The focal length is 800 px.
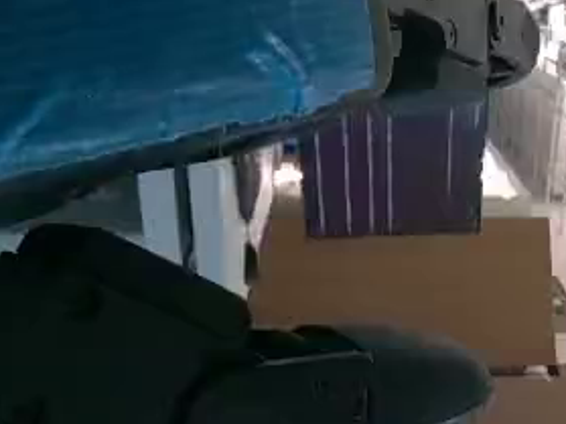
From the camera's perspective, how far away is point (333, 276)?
405.6 centimetres

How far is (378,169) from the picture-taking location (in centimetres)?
169.7

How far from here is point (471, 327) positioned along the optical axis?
3786mm

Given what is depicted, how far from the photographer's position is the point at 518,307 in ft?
12.503

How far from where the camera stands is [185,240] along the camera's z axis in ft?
5.586

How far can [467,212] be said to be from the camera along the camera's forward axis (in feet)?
5.396

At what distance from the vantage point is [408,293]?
393.8cm

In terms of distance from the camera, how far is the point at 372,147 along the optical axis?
169.2 cm

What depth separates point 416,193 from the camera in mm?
1676
